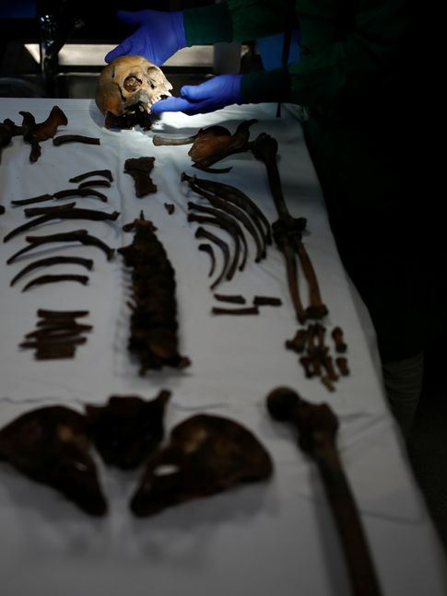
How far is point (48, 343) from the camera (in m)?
2.742
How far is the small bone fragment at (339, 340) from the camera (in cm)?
274.8
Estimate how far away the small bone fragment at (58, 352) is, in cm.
269.1
